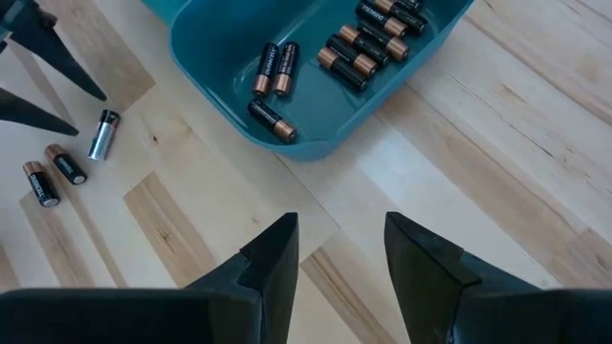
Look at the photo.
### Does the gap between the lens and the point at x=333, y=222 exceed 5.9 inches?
Yes

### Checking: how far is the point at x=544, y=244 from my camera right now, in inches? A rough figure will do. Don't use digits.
Eight inches

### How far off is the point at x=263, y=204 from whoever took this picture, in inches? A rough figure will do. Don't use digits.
Ten inches

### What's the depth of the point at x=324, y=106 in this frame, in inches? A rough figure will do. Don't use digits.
Ten inches

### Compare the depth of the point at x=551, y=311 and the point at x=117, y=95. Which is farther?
The point at x=117, y=95

